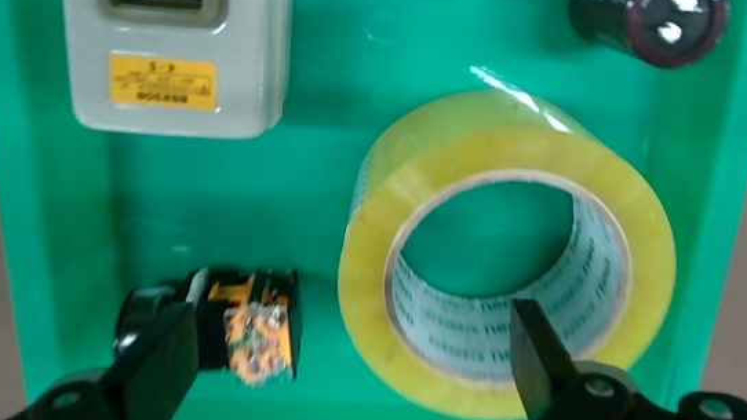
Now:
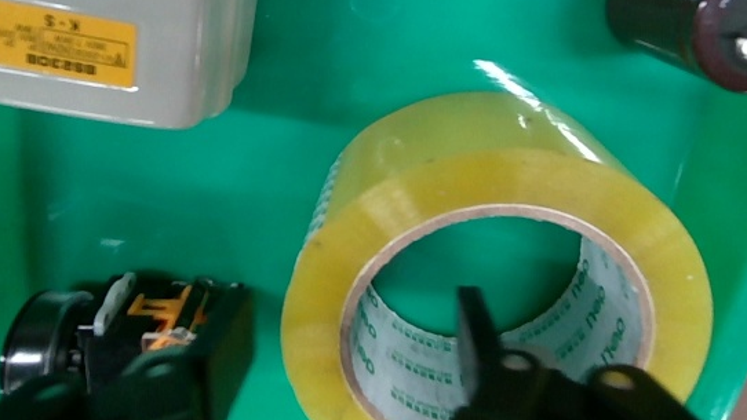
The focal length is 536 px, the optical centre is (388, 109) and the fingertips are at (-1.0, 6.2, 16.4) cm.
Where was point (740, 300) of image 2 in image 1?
[702, 239]
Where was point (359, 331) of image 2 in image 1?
[398, 291]
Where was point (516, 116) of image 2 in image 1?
[505, 104]
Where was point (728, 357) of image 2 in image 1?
[699, 288]
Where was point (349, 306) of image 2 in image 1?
[389, 263]
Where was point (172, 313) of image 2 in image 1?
[244, 295]
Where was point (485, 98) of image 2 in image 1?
[480, 94]
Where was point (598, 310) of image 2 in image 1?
[591, 257]
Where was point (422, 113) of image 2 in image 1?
[430, 111]
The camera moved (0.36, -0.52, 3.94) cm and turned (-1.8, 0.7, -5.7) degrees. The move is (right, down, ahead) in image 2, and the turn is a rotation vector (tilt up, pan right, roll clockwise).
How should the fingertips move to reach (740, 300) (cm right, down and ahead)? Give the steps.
Same point in image 1: (702, 239)
Lens distortion: small
Corrected for the turn = (702, 239) rotated by (1.8, -0.7, 5.7) degrees = (677, 250)
Disparity in x = 677 - 740 = -63 px
Pixels from centre = 677 - 388 = 289 px
Depth = (focal length · move right - pixels from centre · move ahead) / disparity = (536 · 0.36 - 289 · 3.94) / (-63) = (192.96 - 1138.66) / (-63) = -945.7 / (-63) = 15.0 cm
Right of the camera ≈ 10.0 cm
Down from the camera ≈ 5.4 cm
Offset = (right, down, depth) - fingertips = (10.0, 5.4, 15.0) - (-1.0, 6.2, 16.4) = (11.0, -0.8, -1.4) cm
Is that point where the fingertips would close? no
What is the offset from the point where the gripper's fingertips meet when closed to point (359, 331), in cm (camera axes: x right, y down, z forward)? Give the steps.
Same point in image 1: (398, 291)
Lens distortion: small
Corrected for the turn = (398, 291) rotated by (1.8, -0.7, 5.7) degrees = (374, 272)
Disparity in y = 272 - 331 = -59 px
Pixels from centre = 272 - 109 = 163 px
Depth = (focal length · move down - pixels from centre · move ahead) / disparity = (536 · (-0.52) - 163 · 3.94) / (-59) = (-278.72 - 642.22) / (-59) = -920.94 / (-59) = 15.6 cm
Right of the camera = (x - centre x) · depth / focal length = (359 - 388) · 15.6 / 536 = -0.8 cm
Down from the camera = (y - centre y) · depth / focal length = (331 - 109) · 15.6 / 536 = 6.5 cm
Offset = (right, down, depth) - fingertips = (-0.8, 6.5, 15.6) - (-1.0, 6.2, 16.4) = (0.2, 0.3, -0.8) cm
Is that point where the fingertips would close? yes
